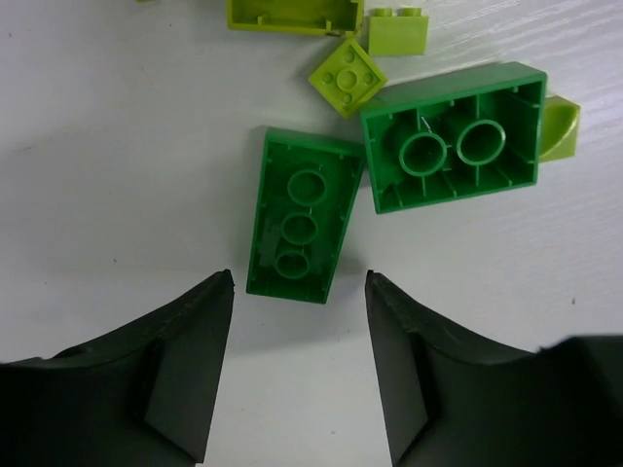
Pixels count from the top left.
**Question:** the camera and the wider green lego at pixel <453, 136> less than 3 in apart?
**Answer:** no

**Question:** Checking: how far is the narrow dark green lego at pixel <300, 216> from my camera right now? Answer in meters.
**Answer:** around 0.135 m

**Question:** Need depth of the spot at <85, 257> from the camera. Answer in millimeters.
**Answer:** around 153 mm

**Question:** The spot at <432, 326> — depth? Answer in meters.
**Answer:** around 0.090 m

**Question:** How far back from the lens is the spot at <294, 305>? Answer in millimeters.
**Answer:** around 168 mm

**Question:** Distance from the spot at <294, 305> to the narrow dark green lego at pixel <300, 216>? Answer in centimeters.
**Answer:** around 5.0 cm

